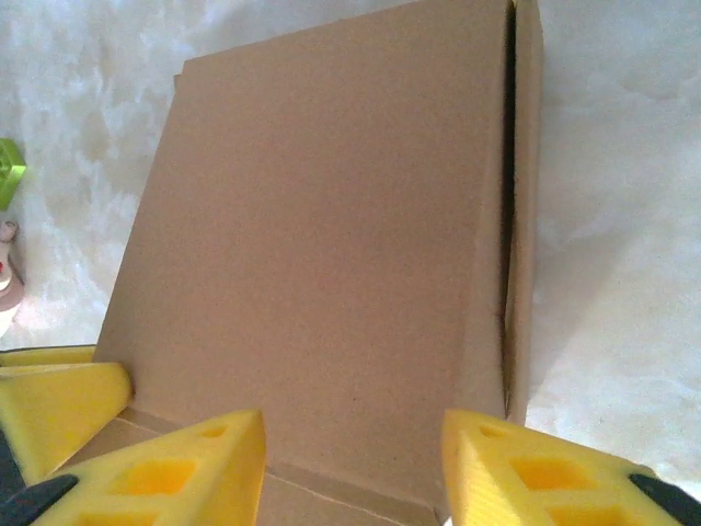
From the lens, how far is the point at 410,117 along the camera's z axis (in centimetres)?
12.9

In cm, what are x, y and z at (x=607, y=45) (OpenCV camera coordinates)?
(9.5, -8.2, 15.7)

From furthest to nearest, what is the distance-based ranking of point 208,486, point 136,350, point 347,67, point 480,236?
point 136,350, point 347,67, point 480,236, point 208,486

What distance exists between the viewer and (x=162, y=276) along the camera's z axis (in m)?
0.166

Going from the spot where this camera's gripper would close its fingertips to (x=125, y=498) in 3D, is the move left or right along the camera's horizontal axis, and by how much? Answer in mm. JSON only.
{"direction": "left", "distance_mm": 32}

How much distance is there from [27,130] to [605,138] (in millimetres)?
428

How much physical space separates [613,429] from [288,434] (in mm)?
135

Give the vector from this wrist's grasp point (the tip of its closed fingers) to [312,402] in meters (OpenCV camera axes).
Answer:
(-0.012, 0.004, 0.032)

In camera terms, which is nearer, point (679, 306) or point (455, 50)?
point (455, 50)

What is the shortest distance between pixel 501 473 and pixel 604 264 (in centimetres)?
13.3

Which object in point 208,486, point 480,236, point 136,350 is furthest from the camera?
point 136,350

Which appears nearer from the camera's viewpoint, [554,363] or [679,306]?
[679,306]

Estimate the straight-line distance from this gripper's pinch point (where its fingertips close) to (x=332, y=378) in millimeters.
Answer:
31

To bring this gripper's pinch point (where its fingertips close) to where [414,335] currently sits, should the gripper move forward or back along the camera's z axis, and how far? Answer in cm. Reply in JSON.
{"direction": "forward", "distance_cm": 2.2}

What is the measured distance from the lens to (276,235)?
0.471 feet

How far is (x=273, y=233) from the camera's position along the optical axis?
14.5cm

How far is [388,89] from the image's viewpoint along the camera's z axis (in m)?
0.135

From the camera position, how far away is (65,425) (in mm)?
135

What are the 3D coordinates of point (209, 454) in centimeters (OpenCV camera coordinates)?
(-2.3, 3.1, 7.0)

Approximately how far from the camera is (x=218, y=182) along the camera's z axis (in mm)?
162

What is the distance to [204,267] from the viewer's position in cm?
15.6

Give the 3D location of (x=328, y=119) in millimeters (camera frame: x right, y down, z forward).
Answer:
(-8, -49, 143)

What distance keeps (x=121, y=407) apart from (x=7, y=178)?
33.5cm

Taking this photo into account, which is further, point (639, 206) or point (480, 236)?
point (639, 206)

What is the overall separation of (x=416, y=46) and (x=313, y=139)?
0.043 metres

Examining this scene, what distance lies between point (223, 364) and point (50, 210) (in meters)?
0.316

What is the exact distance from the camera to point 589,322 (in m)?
0.173
